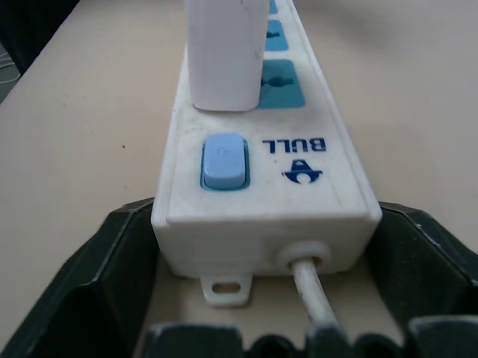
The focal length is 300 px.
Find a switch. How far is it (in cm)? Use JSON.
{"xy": [222, 159], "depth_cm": 7.7}
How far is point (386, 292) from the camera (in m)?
0.077
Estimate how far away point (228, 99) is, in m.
0.091
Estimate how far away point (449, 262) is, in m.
0.059
